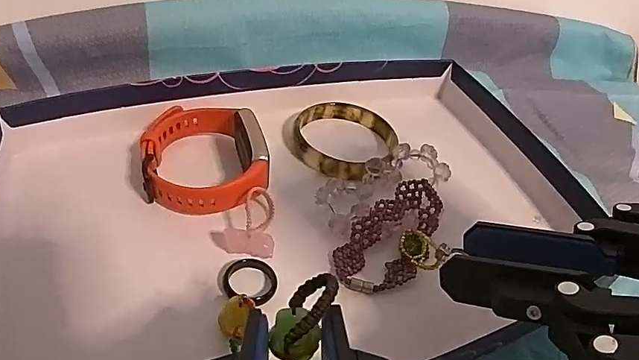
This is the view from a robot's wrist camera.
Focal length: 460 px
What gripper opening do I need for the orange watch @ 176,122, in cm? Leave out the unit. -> 6.0
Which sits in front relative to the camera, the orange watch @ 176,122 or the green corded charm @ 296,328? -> green corded charm
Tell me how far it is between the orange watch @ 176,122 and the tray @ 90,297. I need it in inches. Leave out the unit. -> 4.2
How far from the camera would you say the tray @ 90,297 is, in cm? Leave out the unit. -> 17.2
